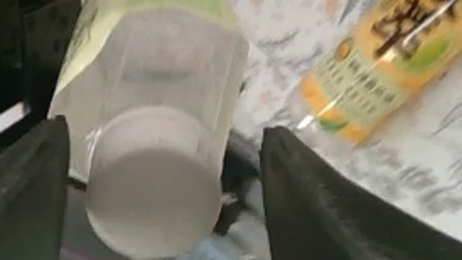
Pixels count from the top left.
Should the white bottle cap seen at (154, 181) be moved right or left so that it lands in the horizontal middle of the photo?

right

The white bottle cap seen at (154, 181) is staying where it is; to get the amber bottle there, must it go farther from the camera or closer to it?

closer

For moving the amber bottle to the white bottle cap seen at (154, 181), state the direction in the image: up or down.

down

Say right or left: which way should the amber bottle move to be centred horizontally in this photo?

left

